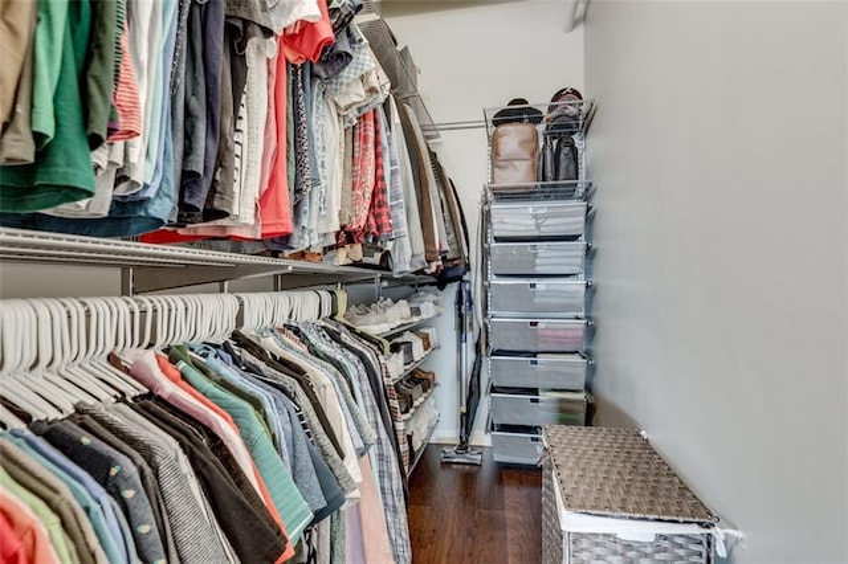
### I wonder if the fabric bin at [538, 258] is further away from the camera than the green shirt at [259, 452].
yes

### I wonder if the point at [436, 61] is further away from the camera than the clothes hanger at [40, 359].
yes

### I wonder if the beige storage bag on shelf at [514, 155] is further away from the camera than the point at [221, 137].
yes

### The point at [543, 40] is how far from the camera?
298.2 centimetres

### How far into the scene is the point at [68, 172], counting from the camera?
74.6 centimetres

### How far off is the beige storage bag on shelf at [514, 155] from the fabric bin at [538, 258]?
53.6 centimetres

